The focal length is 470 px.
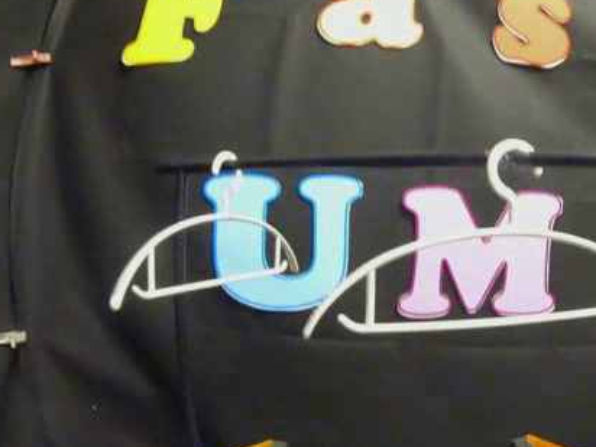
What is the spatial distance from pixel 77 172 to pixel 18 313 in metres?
0.41

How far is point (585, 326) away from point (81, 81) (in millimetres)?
1358

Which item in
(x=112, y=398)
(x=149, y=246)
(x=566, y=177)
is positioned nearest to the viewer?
(x=149, y=246)

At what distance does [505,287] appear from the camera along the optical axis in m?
0.89

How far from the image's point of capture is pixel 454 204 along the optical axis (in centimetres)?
91.6

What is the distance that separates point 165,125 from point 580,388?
1.18m

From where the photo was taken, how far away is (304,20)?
960mm

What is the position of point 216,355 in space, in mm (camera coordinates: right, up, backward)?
(-190, -324, -977)

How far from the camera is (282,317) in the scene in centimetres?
95.8

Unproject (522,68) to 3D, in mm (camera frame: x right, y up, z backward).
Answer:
(492, 408, -904)

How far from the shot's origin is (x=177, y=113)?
982 millimetres

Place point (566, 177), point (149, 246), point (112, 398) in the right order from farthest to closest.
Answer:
point (112, 398) → point (566, 177) → point (149, 246)

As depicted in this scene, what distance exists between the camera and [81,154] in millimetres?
1004

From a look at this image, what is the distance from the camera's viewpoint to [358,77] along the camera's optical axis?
0.95 meters

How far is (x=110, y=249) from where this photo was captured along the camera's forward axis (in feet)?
3.29

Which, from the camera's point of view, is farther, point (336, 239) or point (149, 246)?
point (336, 239)

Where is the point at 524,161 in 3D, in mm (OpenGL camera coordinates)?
(209, 68, -391)

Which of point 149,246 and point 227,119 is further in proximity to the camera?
point 227,119

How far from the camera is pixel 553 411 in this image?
0.89 meters

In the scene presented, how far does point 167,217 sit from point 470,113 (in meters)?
0.71

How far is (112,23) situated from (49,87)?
233 millimetres

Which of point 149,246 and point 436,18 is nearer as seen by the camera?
point 149,246

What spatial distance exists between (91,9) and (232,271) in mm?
845
